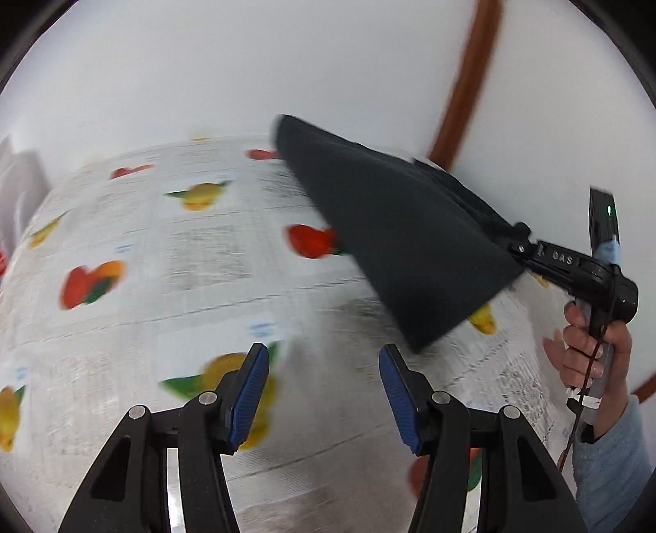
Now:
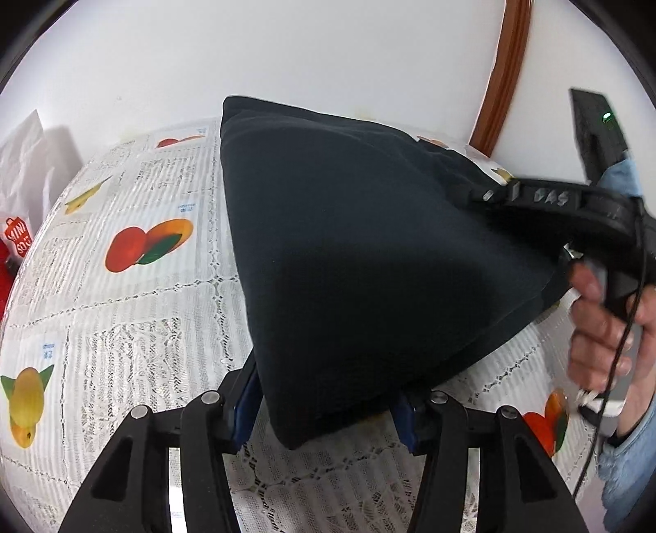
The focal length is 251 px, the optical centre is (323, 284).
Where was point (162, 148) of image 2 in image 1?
[115, 179]
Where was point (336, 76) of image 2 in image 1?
[286, 97]
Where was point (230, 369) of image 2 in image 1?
[144, 398]
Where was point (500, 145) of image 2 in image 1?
[459, 158]
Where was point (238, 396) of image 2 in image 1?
on the gripper
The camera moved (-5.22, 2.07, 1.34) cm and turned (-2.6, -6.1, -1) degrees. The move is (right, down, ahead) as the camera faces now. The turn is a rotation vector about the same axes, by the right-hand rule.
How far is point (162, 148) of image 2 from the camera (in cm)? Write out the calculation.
Same point in image 1: (115, 179)
Lens distortion: too large to triangulate
Estimated depth ≈ 27.4 cm
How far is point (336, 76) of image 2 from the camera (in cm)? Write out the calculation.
Same point in image 1: (286, 97)
Lens distortion: too large to triangulate
Estimated depth ≈ 36.5 cm
